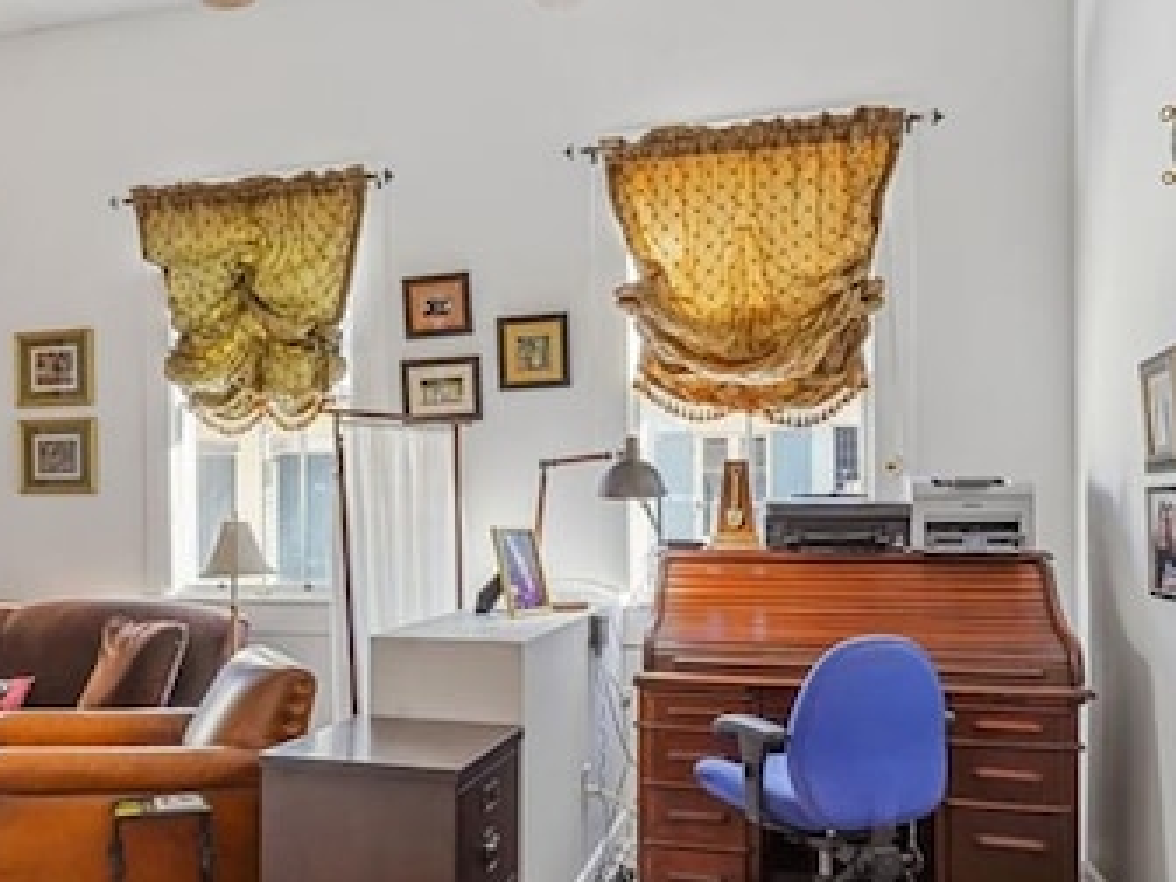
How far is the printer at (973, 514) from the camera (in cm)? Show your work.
Endpoints: (911, 514), (1034, 514)
True size ≈ 38.5 cm
Apparent size = 1034 − 911 = 123 px
Focal length ≈ 1080 px
Distance = focal length × true size ÷ apparent size = 1080 × 38.5 ÷ 123 = 338.0 cm
